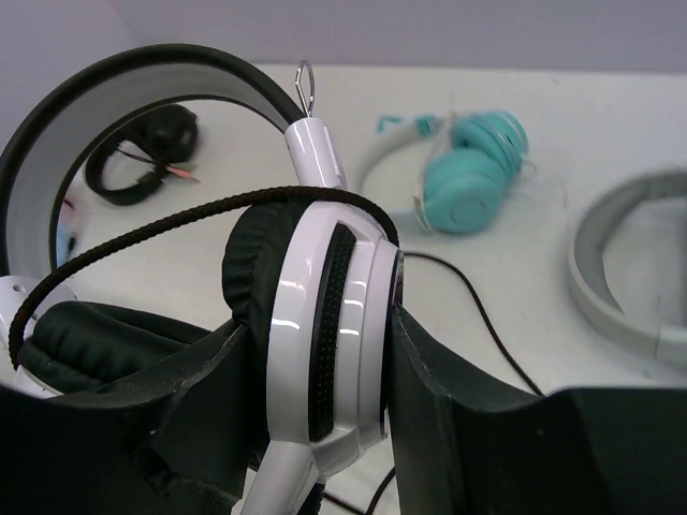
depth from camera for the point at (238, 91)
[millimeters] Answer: The camera's distance to the point at (238, 91) comes out to 186 millimetres.
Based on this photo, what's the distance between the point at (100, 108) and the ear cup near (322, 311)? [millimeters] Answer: In the real scene, the point at (100, 108) and the ear cup near (322, 311) are separated by 164 millimetres, point to point.
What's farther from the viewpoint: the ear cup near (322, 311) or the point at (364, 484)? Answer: Of the ear cup near (322, 311) and the point at (364, 484), the one farther from the camera is the point at (364, 484).
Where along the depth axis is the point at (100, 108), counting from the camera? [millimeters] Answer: The z-distance from the camera to the point at (100, 108) is 200 millimetres.
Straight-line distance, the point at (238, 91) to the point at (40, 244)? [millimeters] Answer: The real-world distance between the point at (238, 91) and the point at (40, 244) is approximately 122 millimetres.
